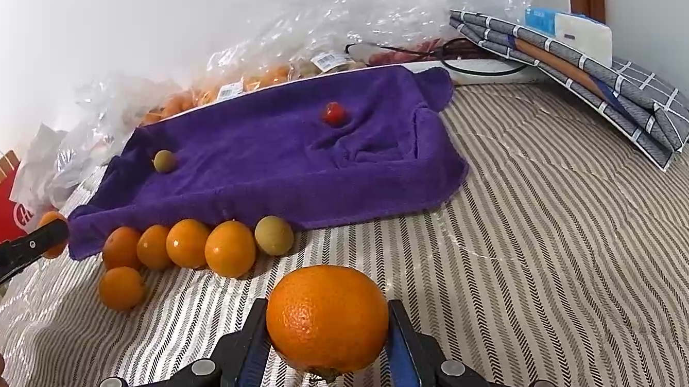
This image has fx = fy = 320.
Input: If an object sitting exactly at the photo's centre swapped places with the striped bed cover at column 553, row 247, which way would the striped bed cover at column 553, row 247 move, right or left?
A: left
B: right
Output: A
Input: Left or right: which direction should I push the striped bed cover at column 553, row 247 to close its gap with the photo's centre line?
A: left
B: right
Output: A
